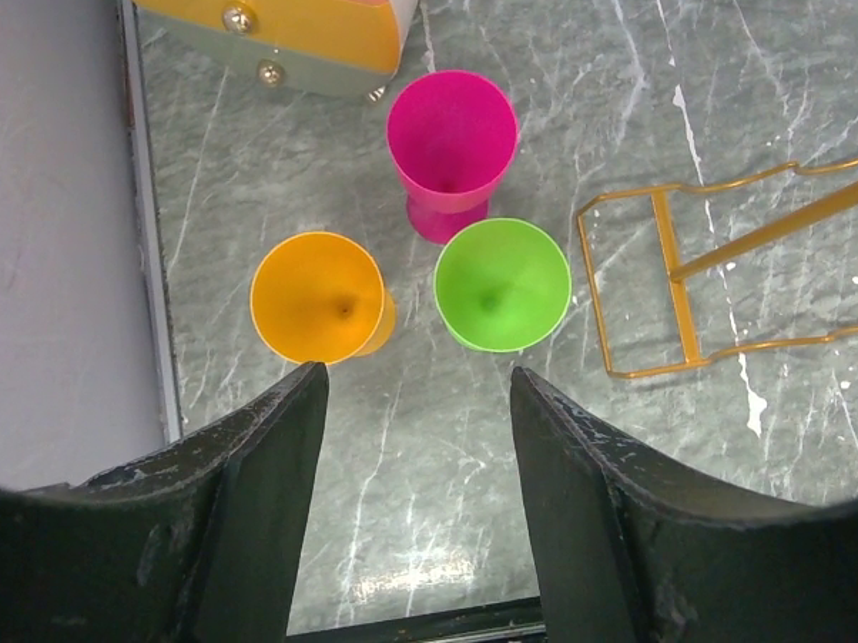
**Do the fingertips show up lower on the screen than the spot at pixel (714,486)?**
no

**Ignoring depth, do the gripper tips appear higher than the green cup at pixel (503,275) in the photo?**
no

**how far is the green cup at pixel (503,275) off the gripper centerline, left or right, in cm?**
right 5.8

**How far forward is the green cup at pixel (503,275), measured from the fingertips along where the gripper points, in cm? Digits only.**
21.0

